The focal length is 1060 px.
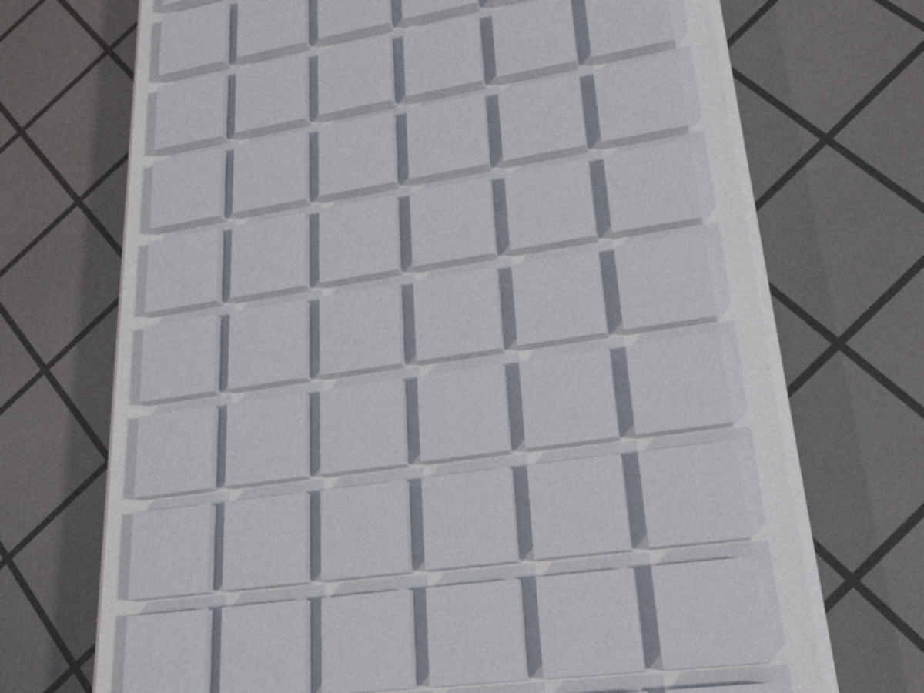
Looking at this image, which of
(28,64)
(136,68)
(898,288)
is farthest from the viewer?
(28,64)

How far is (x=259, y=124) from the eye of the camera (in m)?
0.222

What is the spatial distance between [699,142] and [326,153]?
7.4 centimetres

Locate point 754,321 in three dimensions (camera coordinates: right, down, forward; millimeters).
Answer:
(50, -4, 182)

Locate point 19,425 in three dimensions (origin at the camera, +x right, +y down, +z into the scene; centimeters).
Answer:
(-9.8, 1.7, 23.4)

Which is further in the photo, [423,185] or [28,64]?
[28,64]

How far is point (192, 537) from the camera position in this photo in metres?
0.194

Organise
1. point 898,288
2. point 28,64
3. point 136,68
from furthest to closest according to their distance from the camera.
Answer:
point 28,64 > point 136,68 > point 898,288

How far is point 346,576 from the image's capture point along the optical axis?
0.602 feet

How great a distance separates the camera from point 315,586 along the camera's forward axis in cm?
18.8

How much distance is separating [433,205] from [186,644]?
92 millimetres

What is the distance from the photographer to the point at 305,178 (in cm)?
21.4

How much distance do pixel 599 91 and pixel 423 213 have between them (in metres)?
0.041

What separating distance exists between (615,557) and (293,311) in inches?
3.04

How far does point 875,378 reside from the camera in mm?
187

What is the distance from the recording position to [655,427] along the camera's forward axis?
0.177m

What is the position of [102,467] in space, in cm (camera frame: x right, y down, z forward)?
(-7.6, 2.6, 22.4)

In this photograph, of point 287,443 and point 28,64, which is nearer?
point 287,443

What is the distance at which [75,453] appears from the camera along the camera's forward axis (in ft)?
0.746

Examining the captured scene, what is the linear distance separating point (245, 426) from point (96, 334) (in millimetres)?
58

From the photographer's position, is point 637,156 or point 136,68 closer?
point 637,156

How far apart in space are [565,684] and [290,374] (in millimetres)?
75

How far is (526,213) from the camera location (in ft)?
0.648
